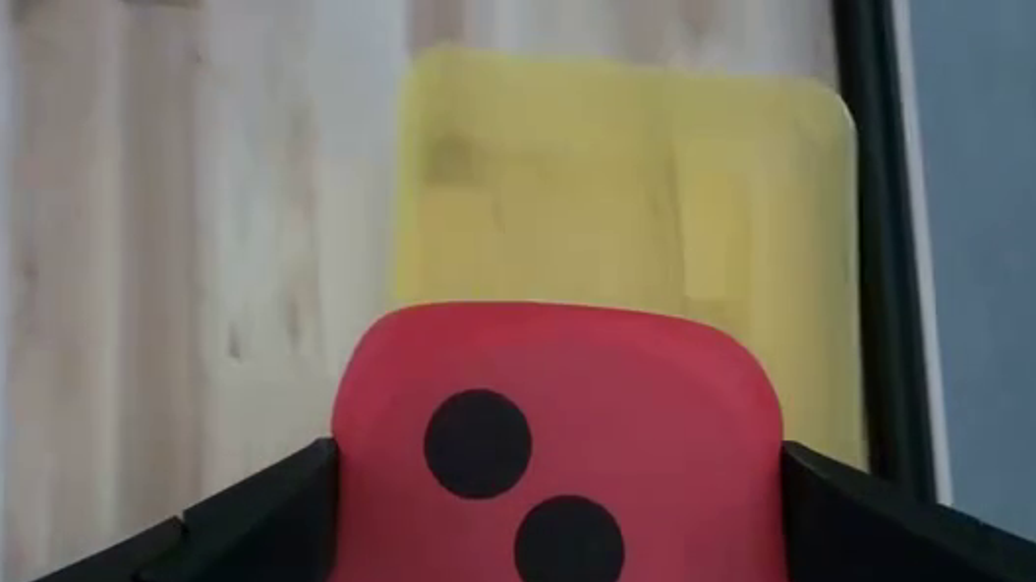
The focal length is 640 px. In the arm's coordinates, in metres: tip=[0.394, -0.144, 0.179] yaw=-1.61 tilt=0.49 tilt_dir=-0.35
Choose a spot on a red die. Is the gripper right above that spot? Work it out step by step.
Red die: at (559, 577)
Where the gripper would land: (560, 464)
Offset right in the picture ≈ -0.002 m
Offset up in the picture ≈ -0.017 m
Picture right, in the arm's axes = (cos(yaw), sin(yaw)) = (cos(-1.61), sin(-1.61)) = (-0.039, -0.999)
Picture up, in the arm's axes = (-sin(yaw), cos(yaw)) = (0.999, -0.039)
Move = offset right · picture right + offset up · picture up = -0.002 · (-0.039, -0.999) + (-0.017) · (0.999, -0.039) = (-0.017, 0.003) m
New position = tip + move = (0.394, -0.144) + (-0.017, 0.003) = (0.377, -0.141) m
Length of the move = √((-0.017)² + 0.003²) = 0.017 m
Lined up (within 0.02 m)? 0.017 < 0.02, so yes
